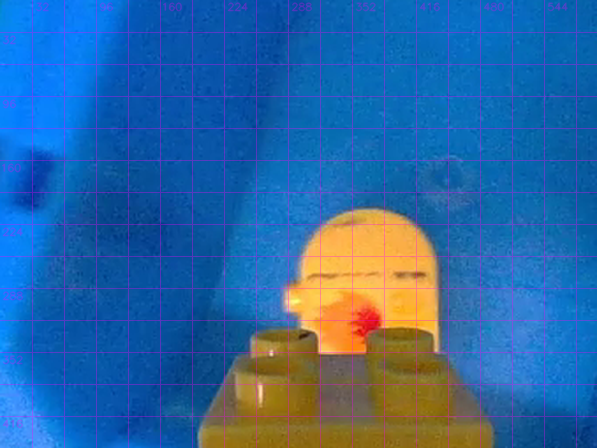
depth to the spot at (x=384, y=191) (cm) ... 22.6
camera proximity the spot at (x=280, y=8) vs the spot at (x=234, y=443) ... spot at (x=234, y=443)
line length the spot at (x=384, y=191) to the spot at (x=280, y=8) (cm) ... 6.5
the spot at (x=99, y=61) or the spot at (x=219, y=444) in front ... spot at (x=219, y=444)
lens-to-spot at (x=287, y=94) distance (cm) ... 23.5
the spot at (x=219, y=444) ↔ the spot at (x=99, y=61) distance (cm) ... 8.1
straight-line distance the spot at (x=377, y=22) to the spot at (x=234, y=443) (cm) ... 19.3
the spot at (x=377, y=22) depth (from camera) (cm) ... 23.7
